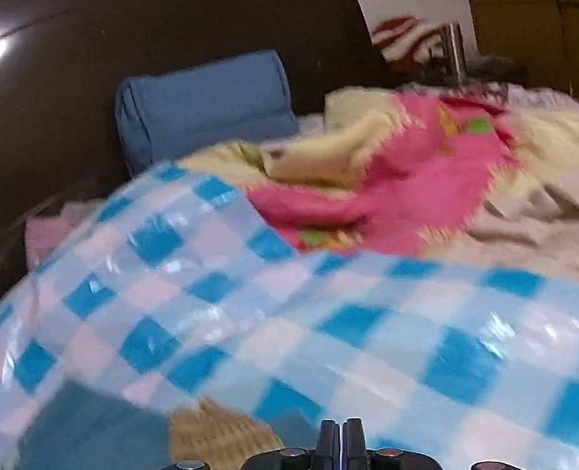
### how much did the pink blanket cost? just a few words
can't tell from the photo

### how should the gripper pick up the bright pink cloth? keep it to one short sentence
pinch a loose fold gently and lift it slowly so it doesn't snag or drag other things along.

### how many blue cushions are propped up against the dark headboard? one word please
one

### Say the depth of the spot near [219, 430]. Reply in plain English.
Approximately 32.5cm.

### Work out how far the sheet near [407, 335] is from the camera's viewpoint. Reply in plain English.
I'd estimate 38.6cm.

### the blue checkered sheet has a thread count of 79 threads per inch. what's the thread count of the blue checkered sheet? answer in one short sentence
it's 79 threads per inch.

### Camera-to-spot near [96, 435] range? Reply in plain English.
Close to 33.4cm.

